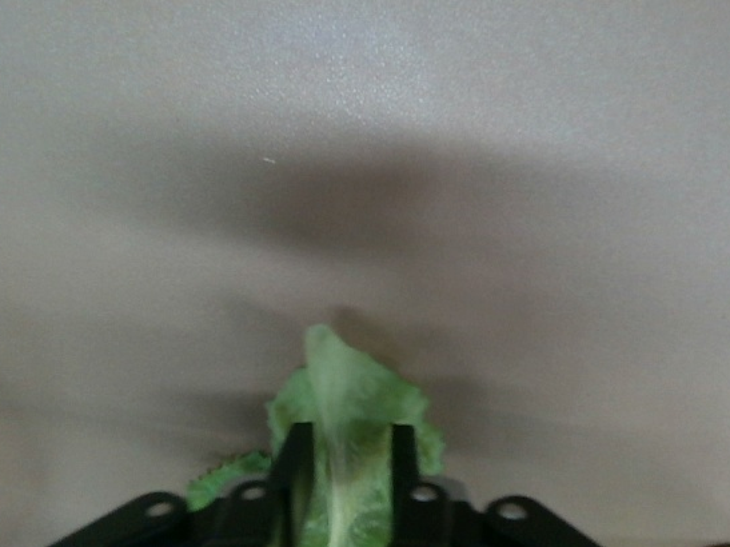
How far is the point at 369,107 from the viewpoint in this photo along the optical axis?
0.15 meters

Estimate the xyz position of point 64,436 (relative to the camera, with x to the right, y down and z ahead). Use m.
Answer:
(-0.108, 0.059, 0.190)

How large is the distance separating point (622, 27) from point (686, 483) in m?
0.16

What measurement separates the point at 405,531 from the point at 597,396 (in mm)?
103

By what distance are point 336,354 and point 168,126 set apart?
0.09 m

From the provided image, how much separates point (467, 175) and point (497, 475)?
0.11 m

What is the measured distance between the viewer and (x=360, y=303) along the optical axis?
0.17 metres

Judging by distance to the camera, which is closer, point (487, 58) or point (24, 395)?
point (487, 58)

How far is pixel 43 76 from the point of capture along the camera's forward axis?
6.22 inches

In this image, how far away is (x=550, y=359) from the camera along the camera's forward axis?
17.2 centimetres

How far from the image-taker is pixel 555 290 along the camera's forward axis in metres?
0.17

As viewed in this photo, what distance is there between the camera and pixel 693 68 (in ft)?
0.48

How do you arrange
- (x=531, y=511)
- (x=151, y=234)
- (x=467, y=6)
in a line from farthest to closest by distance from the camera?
(x=151, y=234), (x=467, y=6), (x=531, y=511)

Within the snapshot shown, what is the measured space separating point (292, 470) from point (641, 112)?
14.3cm

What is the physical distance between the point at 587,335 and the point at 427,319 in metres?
0.05

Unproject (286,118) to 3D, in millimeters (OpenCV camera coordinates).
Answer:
(-24, -47, 157)

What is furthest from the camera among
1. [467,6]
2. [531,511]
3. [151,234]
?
[151,234]

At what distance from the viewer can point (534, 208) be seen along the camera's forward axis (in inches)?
6.29

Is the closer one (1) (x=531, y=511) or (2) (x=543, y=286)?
(1) (x=531, y=511)

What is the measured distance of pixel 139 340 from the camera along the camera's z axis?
0.586 ft

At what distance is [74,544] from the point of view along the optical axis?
0.10 metres

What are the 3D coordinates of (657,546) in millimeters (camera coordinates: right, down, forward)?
(110, 103, 189)

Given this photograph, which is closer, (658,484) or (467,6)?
(467,6)
